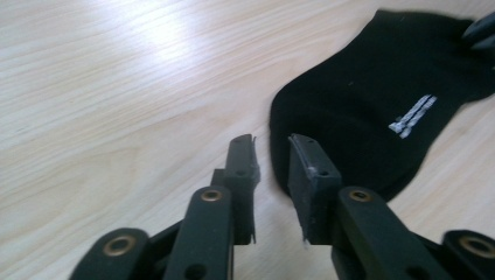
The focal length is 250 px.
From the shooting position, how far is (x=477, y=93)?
17.5 cm

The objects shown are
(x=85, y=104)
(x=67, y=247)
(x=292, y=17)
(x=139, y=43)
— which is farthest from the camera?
(x=292, y=17)

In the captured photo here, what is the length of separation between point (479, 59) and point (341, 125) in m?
0.14

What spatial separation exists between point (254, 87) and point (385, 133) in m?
0.08

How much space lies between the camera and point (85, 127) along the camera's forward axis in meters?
0.15

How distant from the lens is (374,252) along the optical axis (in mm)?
51

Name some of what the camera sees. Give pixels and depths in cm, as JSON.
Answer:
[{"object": "black sock", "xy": [374, 105], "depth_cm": 15.9}]

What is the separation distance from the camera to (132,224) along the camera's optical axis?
0.392 feet

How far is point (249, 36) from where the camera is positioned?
196 millimetres

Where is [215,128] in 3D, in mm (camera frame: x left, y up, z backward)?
(19, 7, -150)

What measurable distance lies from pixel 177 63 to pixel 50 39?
0.10 meters

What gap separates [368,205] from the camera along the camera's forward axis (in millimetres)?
66

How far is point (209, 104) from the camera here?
0.16 m

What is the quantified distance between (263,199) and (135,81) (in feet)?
0.37

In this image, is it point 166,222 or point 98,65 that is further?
point 98,65

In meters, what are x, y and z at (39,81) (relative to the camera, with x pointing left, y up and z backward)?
(0.134, 0.038, -0.161)

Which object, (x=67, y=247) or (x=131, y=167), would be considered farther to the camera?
(x=131, y=167)

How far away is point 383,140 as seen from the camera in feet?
0.45
